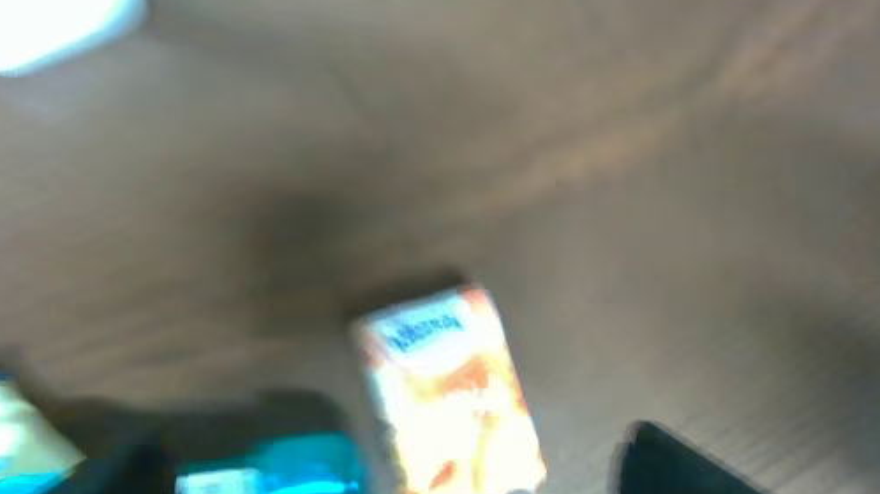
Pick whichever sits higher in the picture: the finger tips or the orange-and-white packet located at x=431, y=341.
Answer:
The orange-and-white packet located at x=431, y=341.
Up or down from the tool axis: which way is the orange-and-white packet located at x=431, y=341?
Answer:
Down.
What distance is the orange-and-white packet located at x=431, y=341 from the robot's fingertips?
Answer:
Roughly 11.9 cm.
